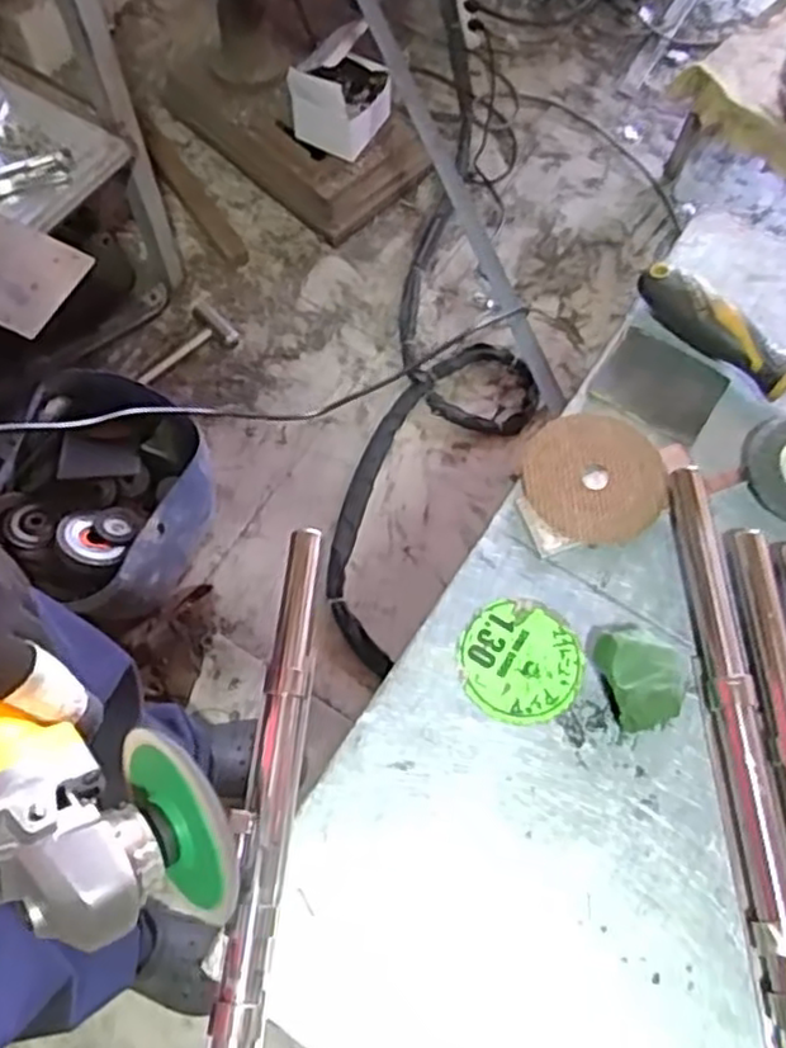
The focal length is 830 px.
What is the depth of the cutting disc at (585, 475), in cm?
48.3
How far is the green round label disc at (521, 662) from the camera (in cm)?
44.3
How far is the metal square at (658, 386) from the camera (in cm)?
51.1
